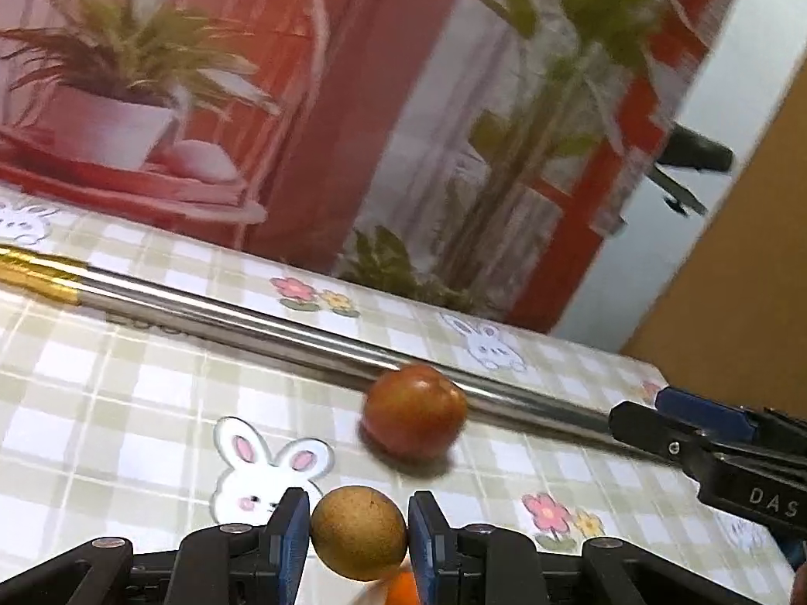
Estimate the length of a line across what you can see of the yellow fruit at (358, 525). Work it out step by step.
Real size ≈ 2.6 cm
Endpoints: (358, 486), (358, 580)
Size in pixels = 580 - 486 = 94 px
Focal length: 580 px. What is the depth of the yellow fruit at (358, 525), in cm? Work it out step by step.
Depth = focal length × real size / size in pixels = 580 × 2.6 / 94 = 16.0 cm
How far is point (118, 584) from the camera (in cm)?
8.5
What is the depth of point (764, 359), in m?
0.621
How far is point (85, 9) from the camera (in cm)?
47.6
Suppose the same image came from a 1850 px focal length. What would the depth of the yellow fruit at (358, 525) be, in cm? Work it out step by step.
Depth = focal length × real size / size in pixels = 1850 × 2.6 / 94 = 51.2 cm
